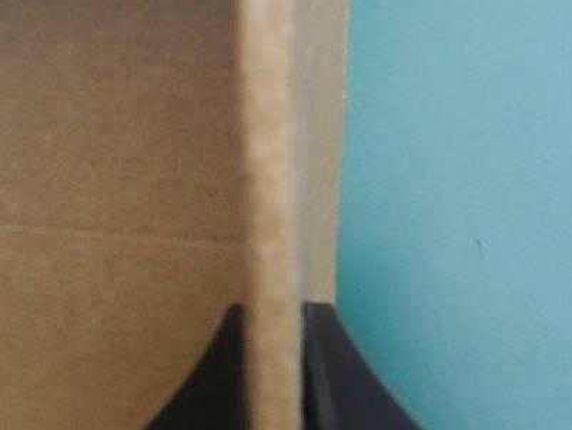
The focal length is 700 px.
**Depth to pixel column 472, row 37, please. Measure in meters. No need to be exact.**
approximately 0.38 m

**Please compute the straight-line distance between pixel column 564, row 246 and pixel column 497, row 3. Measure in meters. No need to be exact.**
approximately 0.14 m

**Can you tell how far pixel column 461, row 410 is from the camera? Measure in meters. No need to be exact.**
approximately 0.35 m

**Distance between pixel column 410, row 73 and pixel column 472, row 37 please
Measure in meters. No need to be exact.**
approximately 0.04 m

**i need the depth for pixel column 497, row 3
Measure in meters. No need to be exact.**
approximately 0.38 m

